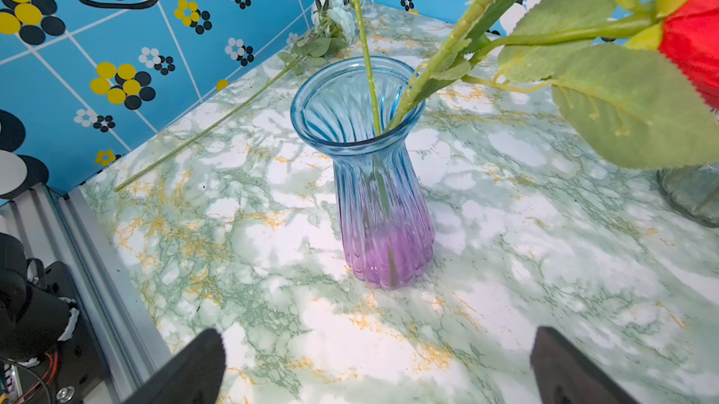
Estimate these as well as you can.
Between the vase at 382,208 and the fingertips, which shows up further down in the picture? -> the fingertips
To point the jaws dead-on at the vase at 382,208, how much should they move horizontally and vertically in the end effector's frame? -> 0.4 in to the right; 3.0 in down
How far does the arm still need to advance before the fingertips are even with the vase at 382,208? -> roughly 6.8 in
